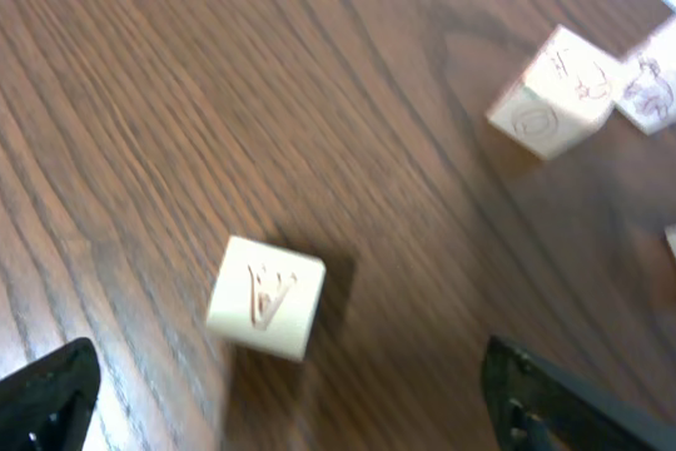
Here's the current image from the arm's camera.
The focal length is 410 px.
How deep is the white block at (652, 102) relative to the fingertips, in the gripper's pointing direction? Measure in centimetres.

9.9 centimetres.

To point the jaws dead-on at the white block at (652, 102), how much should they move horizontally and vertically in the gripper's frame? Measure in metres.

0.150 metres to the right, then 0.048 metres up.

